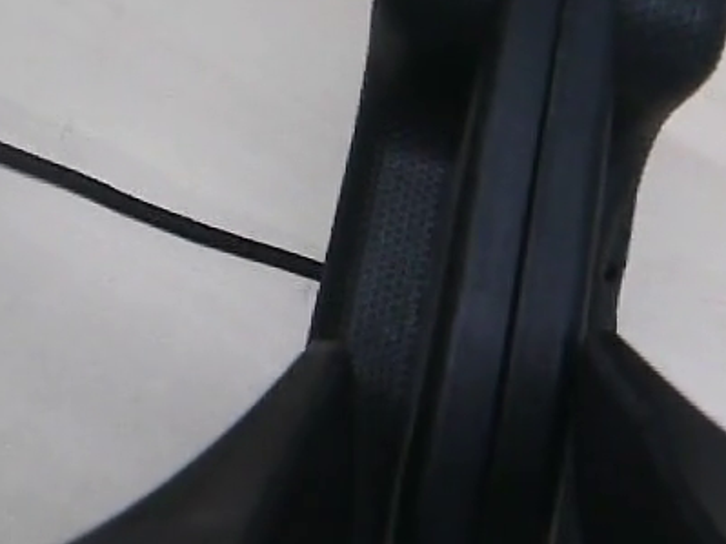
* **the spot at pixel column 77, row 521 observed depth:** 33.9cm
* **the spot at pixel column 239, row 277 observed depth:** 35.1cm
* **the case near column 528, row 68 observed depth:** 11.9cm
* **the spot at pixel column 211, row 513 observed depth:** 7.7cm
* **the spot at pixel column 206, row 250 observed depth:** 35.3cm
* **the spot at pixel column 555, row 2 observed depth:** 12.1cm
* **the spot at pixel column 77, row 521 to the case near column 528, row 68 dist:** 27.7cm
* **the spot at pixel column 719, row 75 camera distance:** 35.9cm
